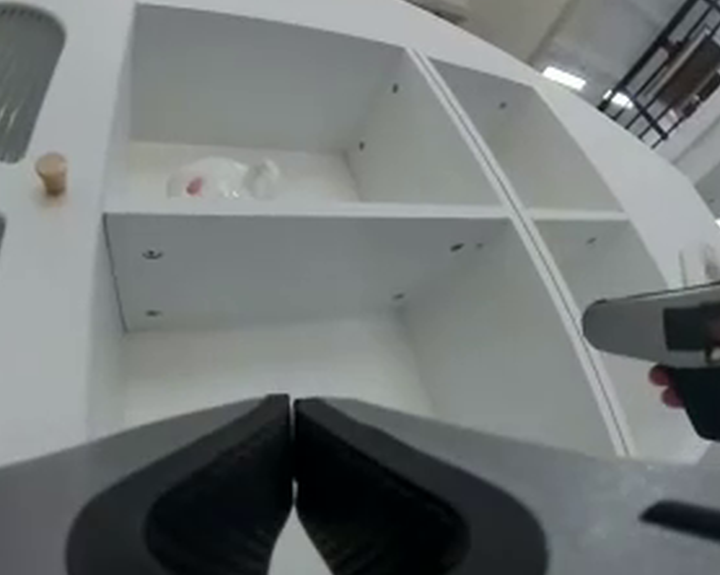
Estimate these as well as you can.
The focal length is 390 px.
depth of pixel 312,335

about 532mm

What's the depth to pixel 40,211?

about 194mm

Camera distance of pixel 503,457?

about 82mm

